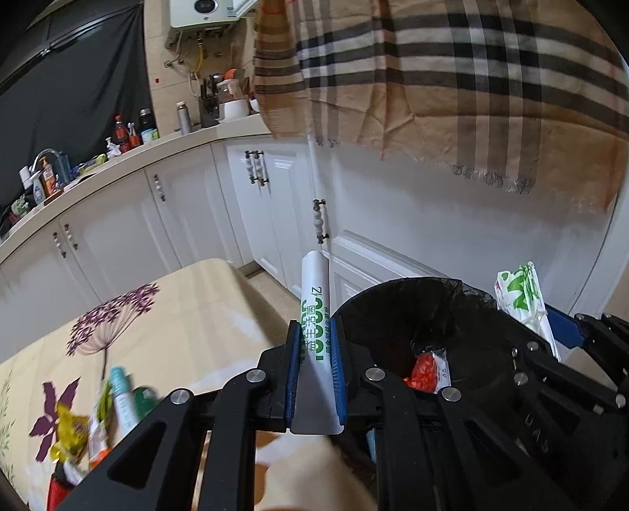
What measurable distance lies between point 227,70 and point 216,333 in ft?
5.196

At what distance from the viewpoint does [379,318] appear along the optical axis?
33.3 cm

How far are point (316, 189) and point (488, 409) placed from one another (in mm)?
551

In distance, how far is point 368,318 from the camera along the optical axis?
0.322 meters

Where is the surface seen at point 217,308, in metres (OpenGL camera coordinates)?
(-0.096, -0.052, -0.228)

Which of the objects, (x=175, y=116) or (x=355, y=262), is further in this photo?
(x=175, y=116)

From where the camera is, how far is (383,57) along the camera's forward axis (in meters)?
0.233

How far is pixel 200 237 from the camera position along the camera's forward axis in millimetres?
1032

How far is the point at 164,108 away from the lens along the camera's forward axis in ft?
3.511

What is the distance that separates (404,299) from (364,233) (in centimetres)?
21.0

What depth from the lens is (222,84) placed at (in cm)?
95.9

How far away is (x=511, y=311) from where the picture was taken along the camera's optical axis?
0.114 m

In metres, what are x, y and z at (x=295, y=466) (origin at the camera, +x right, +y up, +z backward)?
(-0.011, -0.123, -0.106)

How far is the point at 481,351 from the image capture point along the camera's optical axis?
10.78 inches

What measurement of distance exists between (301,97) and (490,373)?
554 millimetres

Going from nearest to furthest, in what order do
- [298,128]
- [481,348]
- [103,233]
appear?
[481,348], [298,128], [103,233]

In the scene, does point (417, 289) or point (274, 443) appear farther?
point (417, 289)

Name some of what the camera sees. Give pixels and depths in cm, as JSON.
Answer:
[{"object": "table", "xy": [181, 318], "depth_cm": 22.2}]
